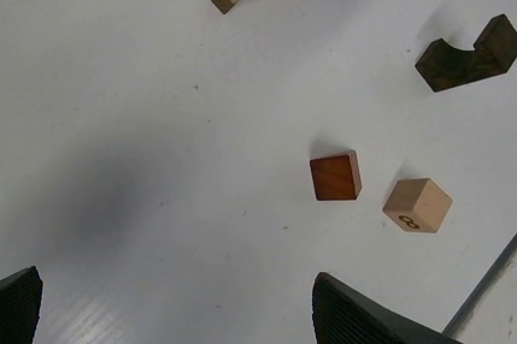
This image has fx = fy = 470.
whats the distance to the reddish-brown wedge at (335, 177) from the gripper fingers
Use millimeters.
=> The fingertips are 198 mm from the reddish-brown wedge at (335, 177).
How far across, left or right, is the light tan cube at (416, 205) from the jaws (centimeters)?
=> 16.3 cm right.
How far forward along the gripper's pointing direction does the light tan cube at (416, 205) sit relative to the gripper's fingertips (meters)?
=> About 0.144 m, forward only.
